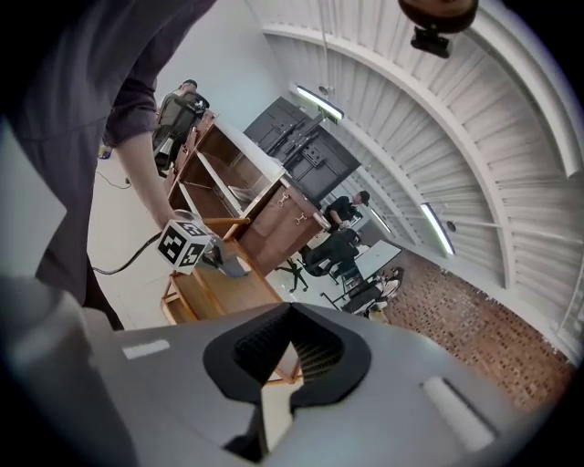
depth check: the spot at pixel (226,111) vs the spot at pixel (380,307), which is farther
Looks like the spot at pixel (380,307).
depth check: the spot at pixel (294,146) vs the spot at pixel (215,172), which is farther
Looks like the spot at pixel (294,146).
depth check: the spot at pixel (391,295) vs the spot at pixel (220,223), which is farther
Looks like the spot at pixel (391,295).
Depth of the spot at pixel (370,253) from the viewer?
It's about 9.5 ft away.
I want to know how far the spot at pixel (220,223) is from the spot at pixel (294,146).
~3.4 ft
